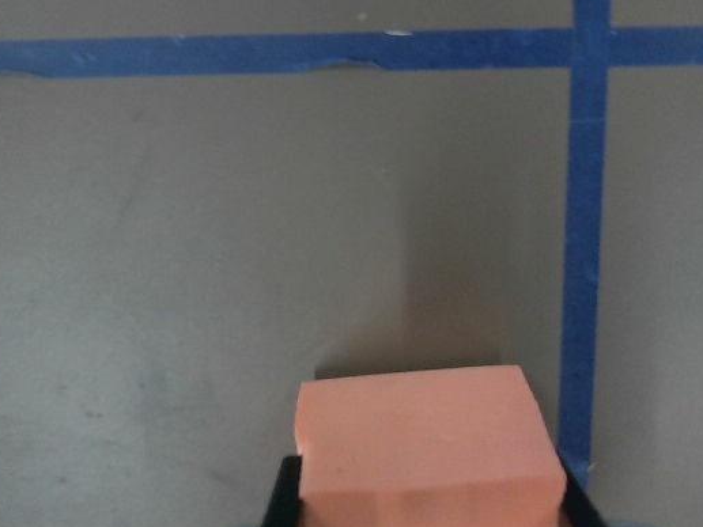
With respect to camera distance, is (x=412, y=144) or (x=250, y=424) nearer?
(x=412, y=144)

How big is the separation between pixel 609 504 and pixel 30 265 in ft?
0.614

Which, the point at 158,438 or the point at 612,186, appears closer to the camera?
the point at 612,186

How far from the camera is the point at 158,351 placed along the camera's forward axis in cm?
18.8

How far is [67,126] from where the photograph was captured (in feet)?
0.572

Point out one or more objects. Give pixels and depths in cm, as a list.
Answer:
- block (424, 471): 13.5 cm

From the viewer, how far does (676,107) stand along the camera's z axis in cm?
16.6

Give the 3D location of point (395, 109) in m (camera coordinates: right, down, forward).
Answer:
(0.012, -0.042, 0.169)

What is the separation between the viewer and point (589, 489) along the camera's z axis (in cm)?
19.2

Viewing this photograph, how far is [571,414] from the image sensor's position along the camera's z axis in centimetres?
18.6

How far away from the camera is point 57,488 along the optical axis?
0.199m

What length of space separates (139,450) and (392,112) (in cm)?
12.6

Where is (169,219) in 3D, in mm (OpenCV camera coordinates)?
(-51, -12, 179)

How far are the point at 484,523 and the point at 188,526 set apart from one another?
0.109 m

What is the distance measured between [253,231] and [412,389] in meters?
0.062

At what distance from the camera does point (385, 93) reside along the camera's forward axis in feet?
0.553

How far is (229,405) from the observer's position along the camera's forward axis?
191 millimetres
